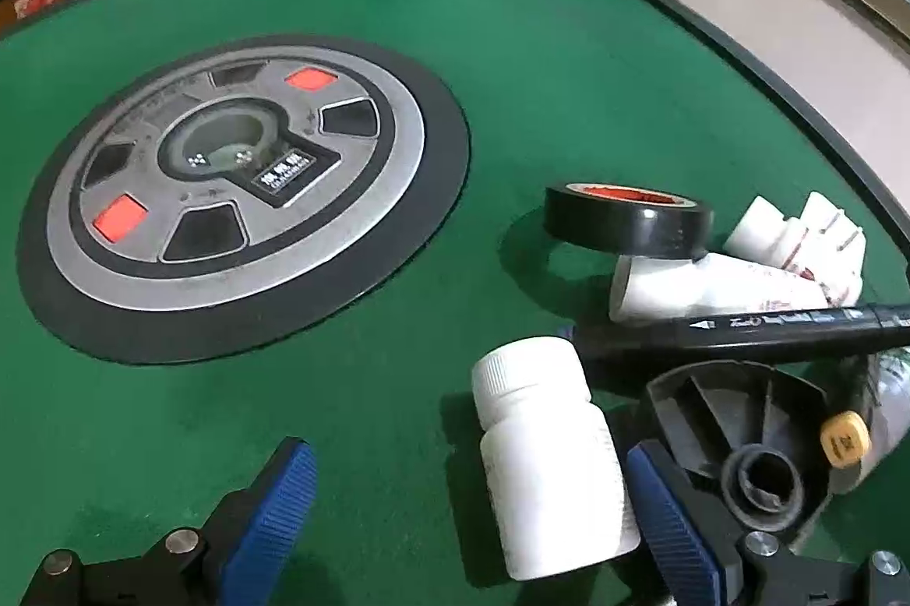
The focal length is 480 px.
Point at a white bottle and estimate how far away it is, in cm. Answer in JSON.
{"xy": [548, 452], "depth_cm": 10.2}
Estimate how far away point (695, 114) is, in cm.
26.9
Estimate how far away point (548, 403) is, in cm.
10.9
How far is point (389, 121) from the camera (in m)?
0.214
